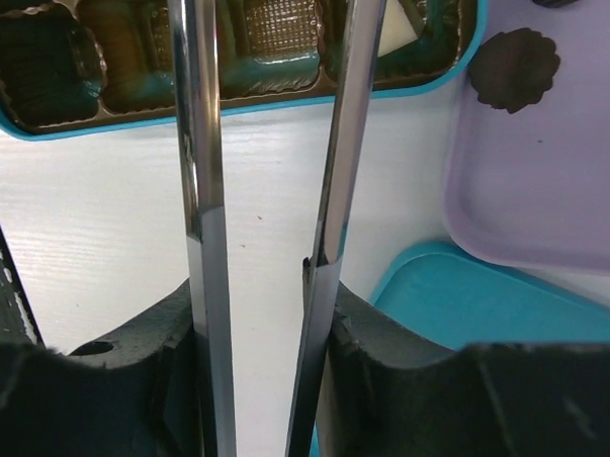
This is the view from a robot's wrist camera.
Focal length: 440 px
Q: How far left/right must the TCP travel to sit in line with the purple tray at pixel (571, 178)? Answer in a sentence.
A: Seen from the wrist camera, the purple tray at pixel (571, 178) is offset from the fingertips by 13.2 cm right.
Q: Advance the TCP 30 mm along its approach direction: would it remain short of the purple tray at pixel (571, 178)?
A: yes
